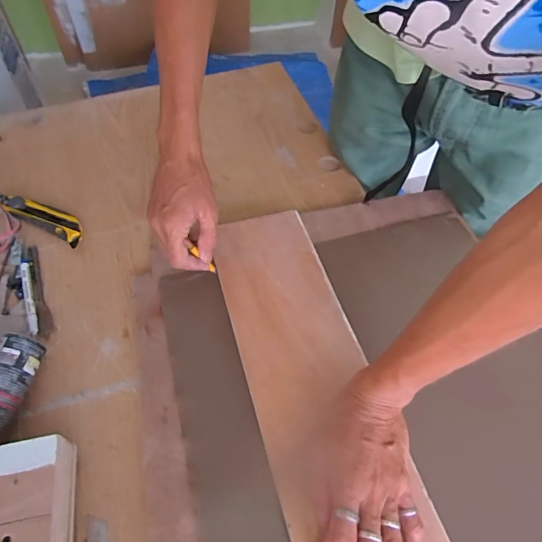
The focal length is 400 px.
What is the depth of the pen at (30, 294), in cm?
51.0
